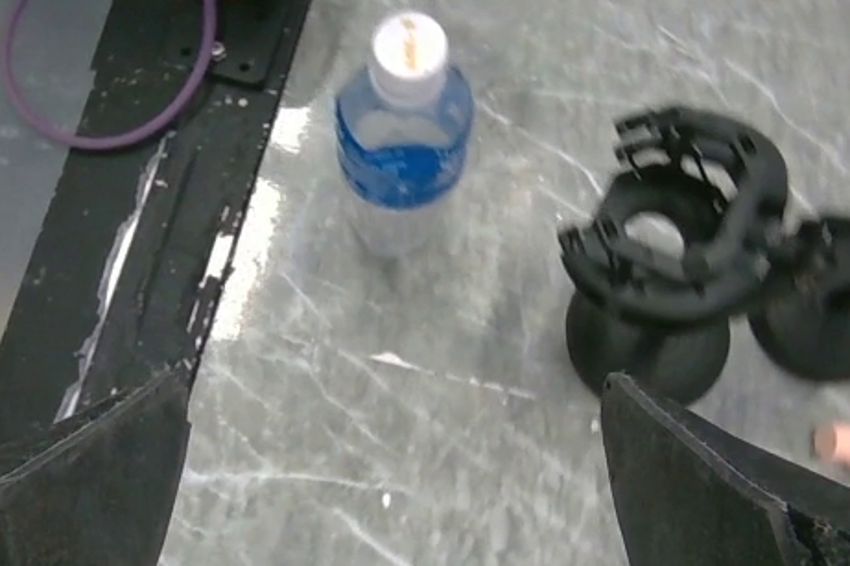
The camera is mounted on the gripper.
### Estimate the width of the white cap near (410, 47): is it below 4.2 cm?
yes

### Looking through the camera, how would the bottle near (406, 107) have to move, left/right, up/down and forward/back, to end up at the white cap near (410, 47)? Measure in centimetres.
0.2 to the right / 2.0 up / 1.4 back

